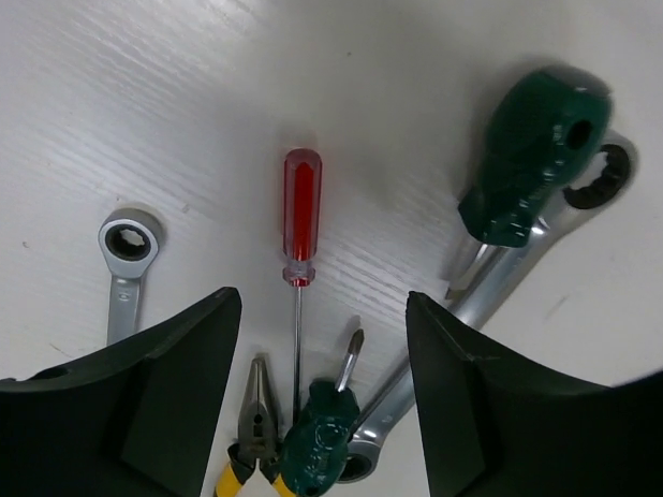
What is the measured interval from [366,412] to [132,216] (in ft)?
0.513

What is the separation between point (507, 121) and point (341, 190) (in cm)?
6.2

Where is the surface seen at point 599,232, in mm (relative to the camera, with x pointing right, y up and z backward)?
(115, 7, -179)

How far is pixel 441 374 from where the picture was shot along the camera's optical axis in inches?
3.69

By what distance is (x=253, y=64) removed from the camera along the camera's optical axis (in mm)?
135

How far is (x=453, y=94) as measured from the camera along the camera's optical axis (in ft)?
0.472

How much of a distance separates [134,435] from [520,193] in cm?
12.6

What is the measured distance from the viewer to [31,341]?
18.8 cm

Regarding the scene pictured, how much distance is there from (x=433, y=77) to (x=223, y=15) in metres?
0.069

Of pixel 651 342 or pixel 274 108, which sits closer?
pixel 274 108

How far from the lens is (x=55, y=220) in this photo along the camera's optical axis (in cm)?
15.8

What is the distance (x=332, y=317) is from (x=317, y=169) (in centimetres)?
7.7

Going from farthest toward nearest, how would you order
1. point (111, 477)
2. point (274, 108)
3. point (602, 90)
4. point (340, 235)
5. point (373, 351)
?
point (373, 351) > point (340, 235) > point (274, 108) > point (602, 90) > point (111, 477)

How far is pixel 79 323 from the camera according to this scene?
0.607 feet

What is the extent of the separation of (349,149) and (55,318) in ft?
0.479

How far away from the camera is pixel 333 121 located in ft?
0.479

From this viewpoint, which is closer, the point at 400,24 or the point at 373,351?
the point at 400,24

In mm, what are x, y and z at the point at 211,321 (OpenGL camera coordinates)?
(-33, -20, -115)

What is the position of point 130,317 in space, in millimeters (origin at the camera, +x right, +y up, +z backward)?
(-86, -29, -180)

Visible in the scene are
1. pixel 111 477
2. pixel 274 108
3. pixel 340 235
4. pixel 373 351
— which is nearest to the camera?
pixel 111 477

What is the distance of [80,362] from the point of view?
3.24 inches

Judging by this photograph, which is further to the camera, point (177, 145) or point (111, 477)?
point (177, 145)

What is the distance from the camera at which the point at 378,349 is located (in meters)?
0.207
